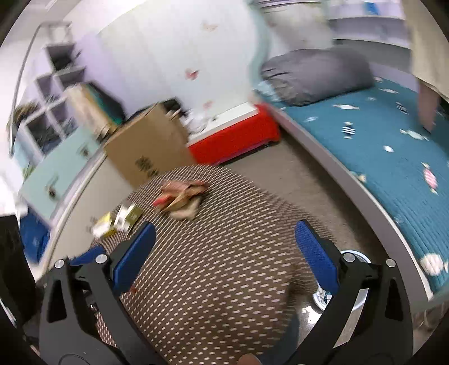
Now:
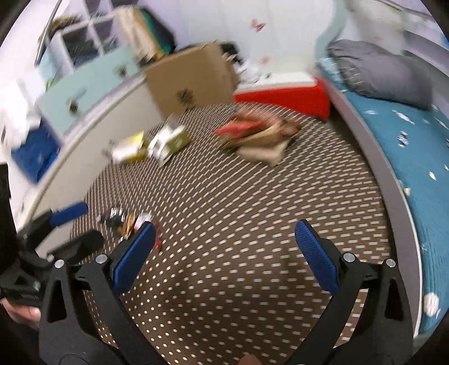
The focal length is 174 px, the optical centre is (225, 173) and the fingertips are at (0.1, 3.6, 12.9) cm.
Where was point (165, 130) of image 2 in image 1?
[122, 210]
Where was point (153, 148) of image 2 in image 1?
[117, 224]
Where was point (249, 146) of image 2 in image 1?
[173, 210]
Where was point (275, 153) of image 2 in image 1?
[189, 211]
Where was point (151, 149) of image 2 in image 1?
[116, 225]
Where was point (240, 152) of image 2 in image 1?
[170, 215]
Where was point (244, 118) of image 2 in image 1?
[165, 190]
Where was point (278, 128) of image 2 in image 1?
[184, 193]
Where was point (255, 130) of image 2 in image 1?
[171, 199]
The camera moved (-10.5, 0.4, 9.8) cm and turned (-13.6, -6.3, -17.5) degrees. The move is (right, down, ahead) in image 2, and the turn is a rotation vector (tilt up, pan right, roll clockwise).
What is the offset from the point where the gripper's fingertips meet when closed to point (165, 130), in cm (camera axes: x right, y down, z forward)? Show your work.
Match in image 1: (122, 210)
Lens distortion: too large to triangulate
Estimated depth: about 29.7 cm
Right of the camera: about -11.0 cm
Down from the camera: about -7.8 cm
Offset = (right, down, depth) - fingertips = (-11.0, -7.8, 29.7) - (0.1, 3.6, 12.9) = (-11.1, -11.4, 16.8) cm
Would the fingertips close on that exact spot? no
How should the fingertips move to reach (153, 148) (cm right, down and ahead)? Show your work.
Match in image 1: (117, 224)
Lens distortion: too large to triangulate
Estimated depth: about 28.4 cm
Right of the camera: about -12.5 cm
Down from the camera: about -4.3 cm
Offset = (right, down, depth) - fingertips = (-12.5, -4.3, 28.4) - (0.1, 3.6, 12.9) = (-12.6, -7.9, 15.5) cm
Would the fingertips close on that exact spot? no
